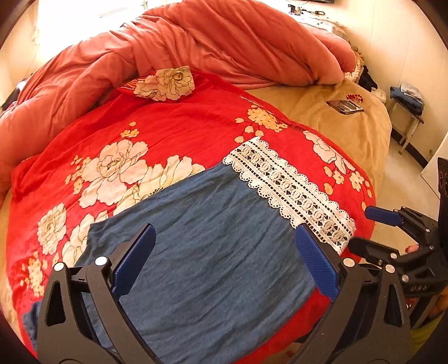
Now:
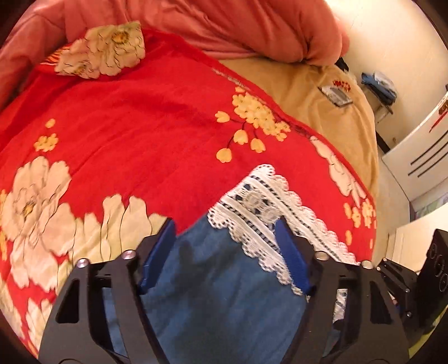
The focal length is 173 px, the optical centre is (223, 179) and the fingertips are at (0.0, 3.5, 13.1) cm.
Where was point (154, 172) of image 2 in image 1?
[200, 147]
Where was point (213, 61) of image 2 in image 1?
[240, 90]
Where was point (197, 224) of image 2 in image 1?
[217, 165]
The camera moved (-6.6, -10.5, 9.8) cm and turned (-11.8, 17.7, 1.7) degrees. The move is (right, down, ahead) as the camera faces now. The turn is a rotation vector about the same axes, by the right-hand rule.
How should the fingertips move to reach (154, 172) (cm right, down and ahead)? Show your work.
Match in image 1: (200, 147)
Lens distortion: small
Without the rotation = (200, 147) rotated by (11.8, -17.7, -1.7) degrees = (136, 104)
Parallax in y = 104 - 172 = -68 px
Pixels from centre = 104 - 179 = -75 px
Depth = (focal length * move down - pixels from centre * move ahead) / parallax = (173 * (-10.5) - (-75) * 9.8) / (-68) = (-1816.5 - (-735)) / (-68) = -1081.5 / (-68) = 15.9 cm
Right of the camera ~ -6.7 cm
Down from the camera ~ -0.6 cm
From the fingertips = (right, down, depth) - fingertips = (-6.7, -0.6, 15.9) - (0.0, 3.5, 13.1) = (-6.7, -4.1, 2.8) cm
Would the fingertips close on that exact spot? no
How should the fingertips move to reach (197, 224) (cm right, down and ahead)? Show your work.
Match in image 1: (217, 165)
Lens distortion: small
Without the rotation = (217, 165) rotated by (11.8, -17.7, -1.7) degrees = (158, 127)
Parallax in y = 127 - 224 = -97 px
Pixels from centre = 127 - 179 = -52 px
Depth = (focal length * move down - pixels from centre * move ahead) / parallax = (173 * (-10.5) - (-52) * 9.8) / (-97) = (-1816.5 - (-509.6)) / (-97) = -1306.9 / (-97) = 13.5 cm
Right of the camera = (x - centre x) * depth / focal length = (197 - 223) * 13.5 / 173 = -2.0 cm
Down from the camera = (y - centre y) * depth / focal length = (224 - 179) * 13.5 / 173 = 3.5 cm
From the fingertips = (right, down, depth) - fingertips = (-2.0, 3.5, 13.5) - (0.0, 3.5, 13.1) = (-2.0, 0.0, 0.4) cm
Would the fingertips close on that exact spot? maybe
